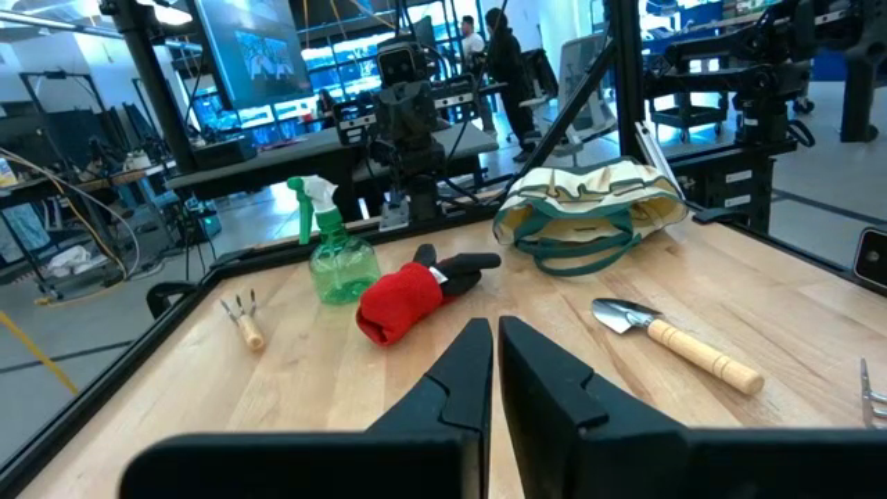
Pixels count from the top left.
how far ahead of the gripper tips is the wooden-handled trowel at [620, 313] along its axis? Approx. 0.272 metres.
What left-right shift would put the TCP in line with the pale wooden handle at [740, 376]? 0.186 metres to the right.
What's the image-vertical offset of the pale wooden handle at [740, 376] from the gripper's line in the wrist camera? 0.123 metres down.
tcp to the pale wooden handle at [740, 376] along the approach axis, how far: Approx. 0.156 metres.
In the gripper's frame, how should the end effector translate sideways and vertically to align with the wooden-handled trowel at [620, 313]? 0.148 metres to the right, then 0.137 metres down.
